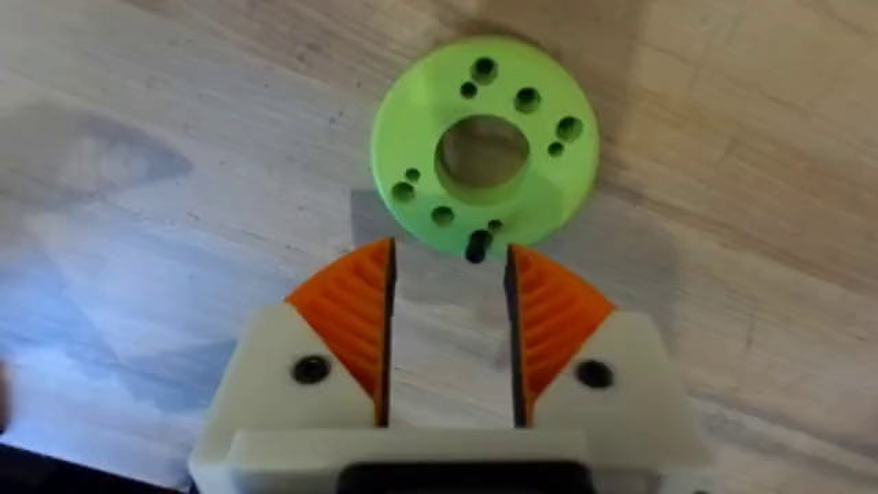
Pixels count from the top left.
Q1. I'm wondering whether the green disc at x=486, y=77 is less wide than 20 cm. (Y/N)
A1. Y

